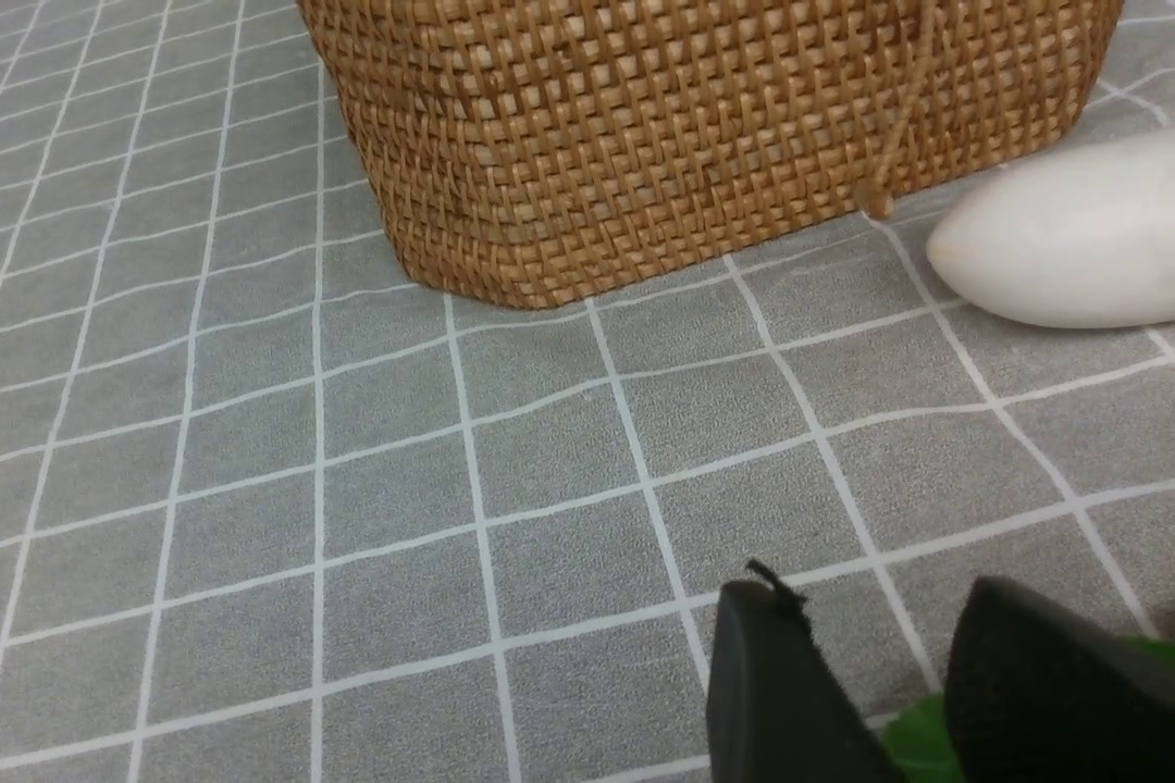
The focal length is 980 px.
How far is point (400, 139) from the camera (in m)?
0.32
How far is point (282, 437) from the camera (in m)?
0.33
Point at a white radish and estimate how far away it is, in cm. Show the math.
Pixel: (1065, 244)
Edges: (1050, 153), (1050, 326)
Span in the image = 326 - 153 = 173 px
Physical span ≈ 5.0 cm
Depth = focal length · physical span / span in the image = 980 · 5.0 / 173 = 28.3 cm
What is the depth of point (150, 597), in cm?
29.6
